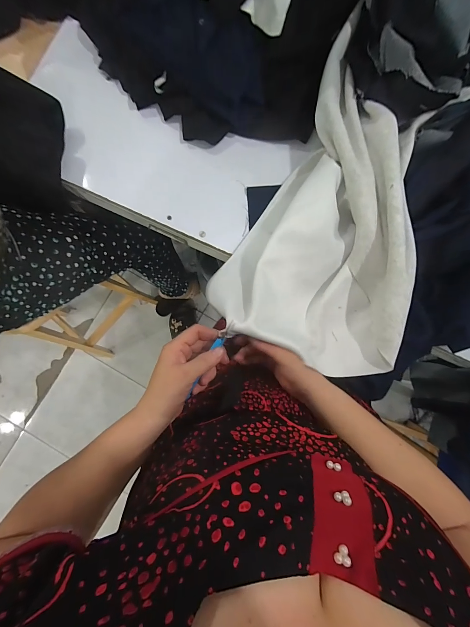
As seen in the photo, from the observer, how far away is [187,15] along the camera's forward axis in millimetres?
411

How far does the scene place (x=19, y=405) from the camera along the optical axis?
117.2cm

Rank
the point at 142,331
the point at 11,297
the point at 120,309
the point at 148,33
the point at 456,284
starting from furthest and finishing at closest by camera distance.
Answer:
the point at 142,331
the point at 120,309
the point at 11,297
the point at 148,33
the point at 456,284

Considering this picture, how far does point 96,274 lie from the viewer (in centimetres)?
60.9

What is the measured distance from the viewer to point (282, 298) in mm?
400

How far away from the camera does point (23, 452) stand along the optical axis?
115.1 centimetres

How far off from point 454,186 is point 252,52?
37.4 centimetres

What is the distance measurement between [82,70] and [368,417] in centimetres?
75.9

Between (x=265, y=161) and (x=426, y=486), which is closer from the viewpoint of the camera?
(x=426, y=486)

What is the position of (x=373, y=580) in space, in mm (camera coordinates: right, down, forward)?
(87, 169, 177)

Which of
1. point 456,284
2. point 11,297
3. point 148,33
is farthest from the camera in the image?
point 11,297

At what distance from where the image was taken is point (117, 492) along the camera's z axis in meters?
0.319

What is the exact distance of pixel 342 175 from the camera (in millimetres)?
417

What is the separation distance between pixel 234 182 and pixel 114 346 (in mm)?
916

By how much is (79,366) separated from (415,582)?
129.8 cm

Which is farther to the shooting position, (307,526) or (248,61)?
(248,61)

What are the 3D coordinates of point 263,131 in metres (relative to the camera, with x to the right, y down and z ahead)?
(0.051, -0.332, 0.516)

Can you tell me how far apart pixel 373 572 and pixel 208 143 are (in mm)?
605

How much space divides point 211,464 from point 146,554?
0.225 ft

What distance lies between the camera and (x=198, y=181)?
53.9cm

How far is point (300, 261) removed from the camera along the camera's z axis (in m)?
0.412

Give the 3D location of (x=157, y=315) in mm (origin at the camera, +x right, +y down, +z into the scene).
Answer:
(-338, 7, 1205)

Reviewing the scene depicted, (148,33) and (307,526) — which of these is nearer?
(307,526)
